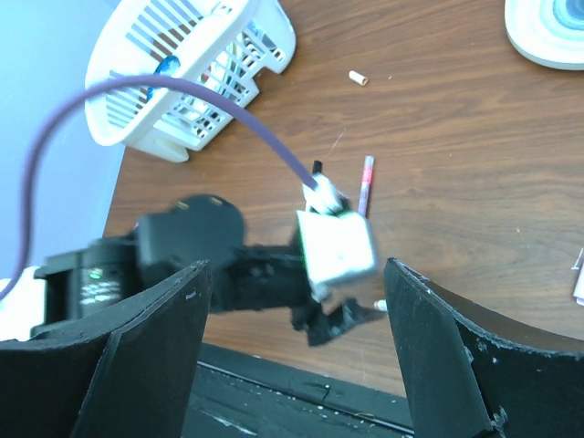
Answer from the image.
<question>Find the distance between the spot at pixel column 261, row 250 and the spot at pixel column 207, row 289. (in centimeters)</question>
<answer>Around 16.4 cm.</answer>
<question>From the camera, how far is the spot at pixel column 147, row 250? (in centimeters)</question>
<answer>Somewhere near 21.3 cm.</answer>
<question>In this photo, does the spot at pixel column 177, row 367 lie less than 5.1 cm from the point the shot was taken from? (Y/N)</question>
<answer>N.</answer>
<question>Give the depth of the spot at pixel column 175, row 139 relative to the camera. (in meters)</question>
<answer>Maybe 0.642 m.</answer>
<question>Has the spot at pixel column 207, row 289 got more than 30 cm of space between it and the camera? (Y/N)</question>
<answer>N.</answer>
